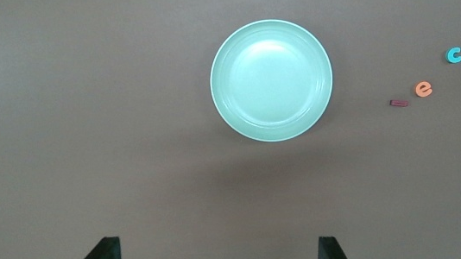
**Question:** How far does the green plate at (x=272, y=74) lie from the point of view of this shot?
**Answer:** 55.7cm.

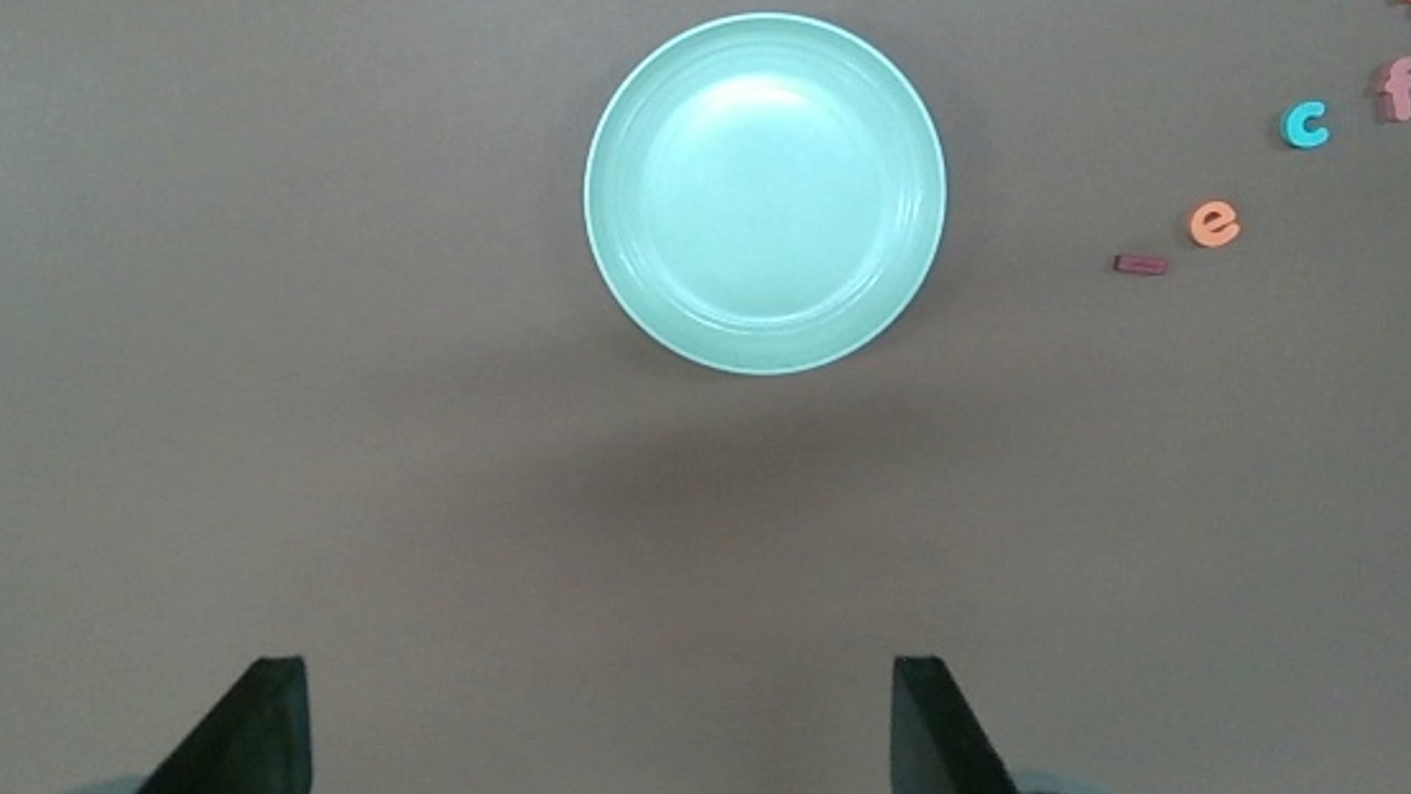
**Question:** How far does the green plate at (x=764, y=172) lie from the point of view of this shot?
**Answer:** 55.6cm.

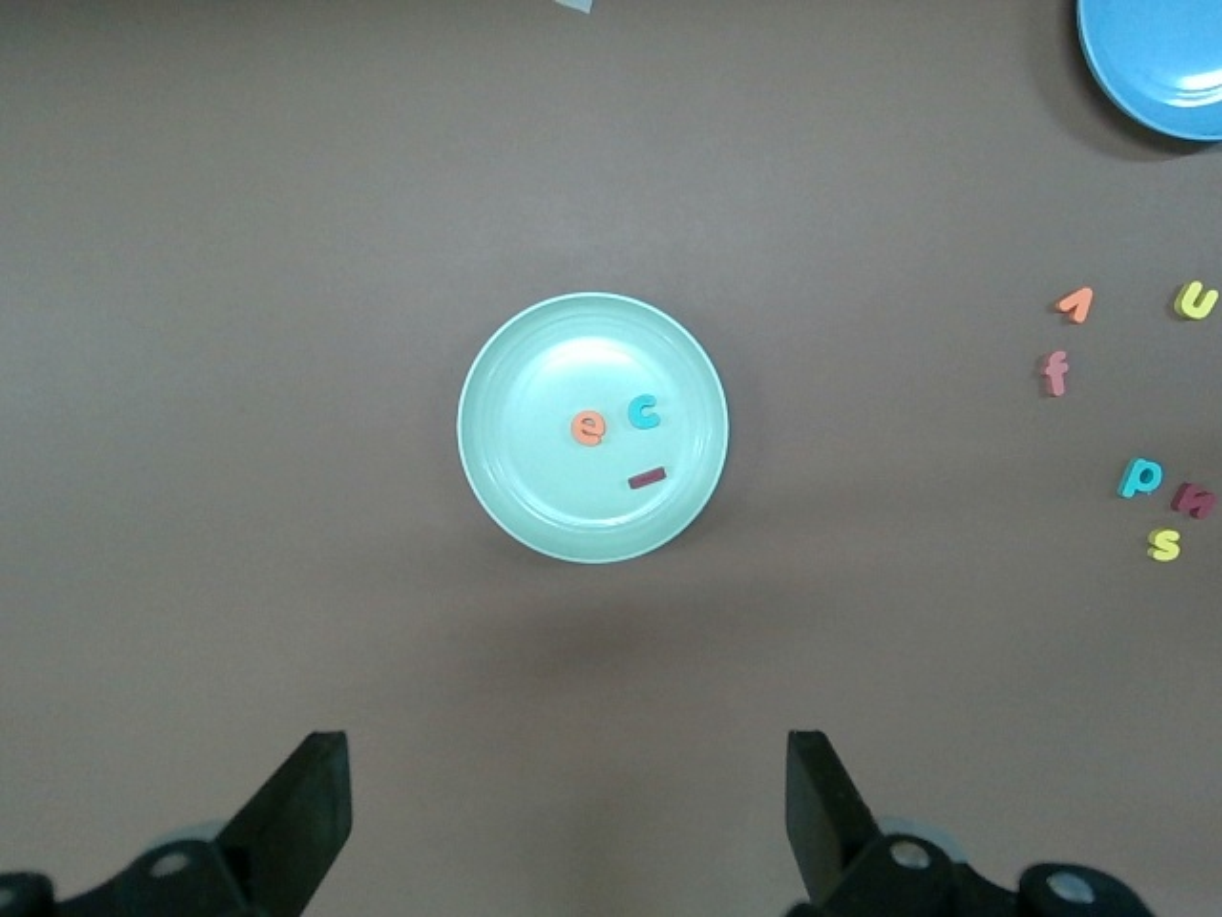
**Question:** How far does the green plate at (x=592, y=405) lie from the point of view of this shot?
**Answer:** 55.4cm.

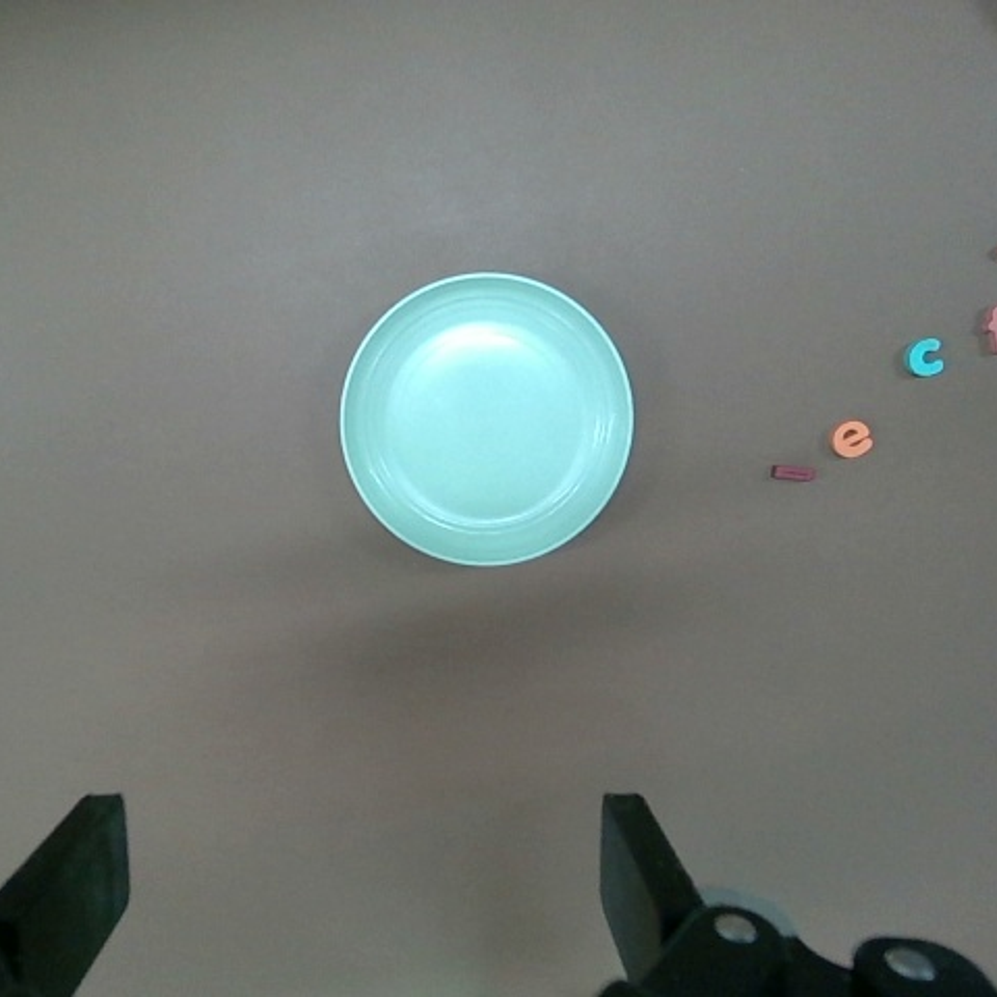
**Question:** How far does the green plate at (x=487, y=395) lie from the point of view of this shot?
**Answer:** 55.7cm.

